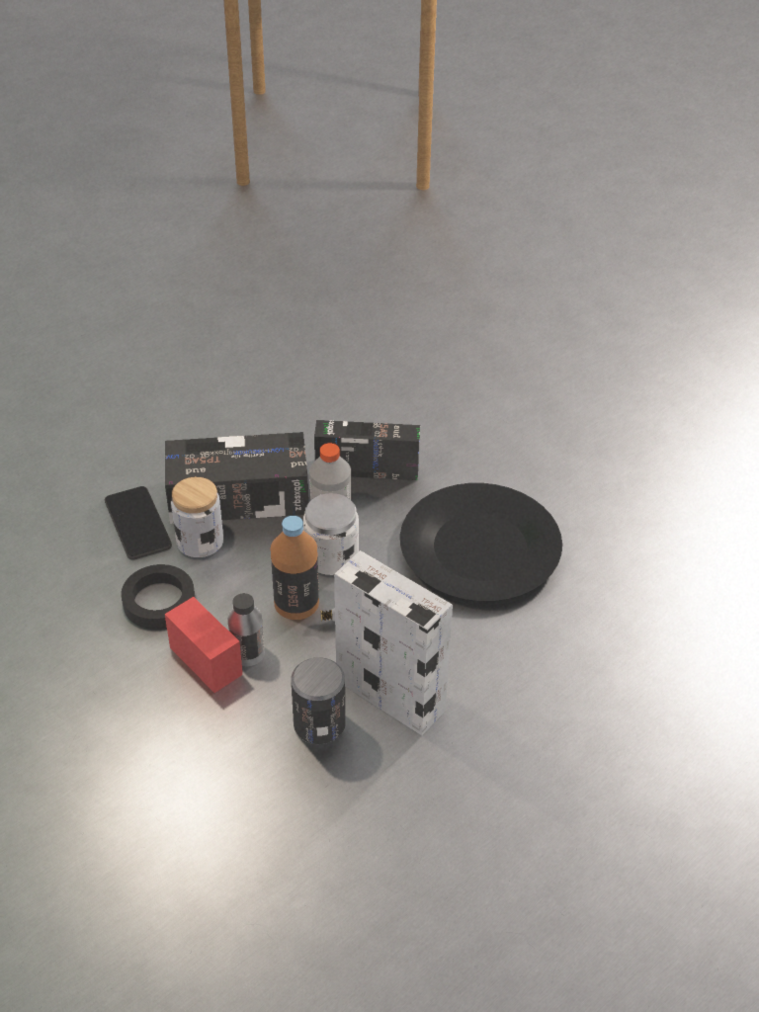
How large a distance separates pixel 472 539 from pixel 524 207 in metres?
0.967

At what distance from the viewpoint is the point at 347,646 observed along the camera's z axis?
2003 mm

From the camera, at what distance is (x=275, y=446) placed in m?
2.305

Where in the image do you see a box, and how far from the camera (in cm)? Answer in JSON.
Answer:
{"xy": [373, 448], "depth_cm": 233.2}

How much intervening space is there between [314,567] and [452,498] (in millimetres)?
326

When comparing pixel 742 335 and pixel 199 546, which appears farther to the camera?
pixel 742 335

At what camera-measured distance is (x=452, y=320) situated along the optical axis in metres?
2.684

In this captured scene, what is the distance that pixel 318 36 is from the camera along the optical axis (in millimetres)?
3471

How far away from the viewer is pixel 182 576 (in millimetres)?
2190

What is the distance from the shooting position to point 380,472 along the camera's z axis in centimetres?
237.1

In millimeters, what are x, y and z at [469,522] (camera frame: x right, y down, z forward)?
(146, 26, 2305)

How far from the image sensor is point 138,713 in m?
2.037

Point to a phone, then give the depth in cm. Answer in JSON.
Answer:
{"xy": [137, 523], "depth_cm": 229.1}

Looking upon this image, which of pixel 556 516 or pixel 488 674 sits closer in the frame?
pixel 488 674

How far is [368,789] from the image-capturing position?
195.0 centimetres

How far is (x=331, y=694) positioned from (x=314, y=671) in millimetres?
45

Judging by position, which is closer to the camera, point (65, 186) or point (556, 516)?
point (556, 516)

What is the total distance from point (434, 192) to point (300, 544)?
3.896 feet

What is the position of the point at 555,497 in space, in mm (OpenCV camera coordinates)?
(292, -14, 2352)
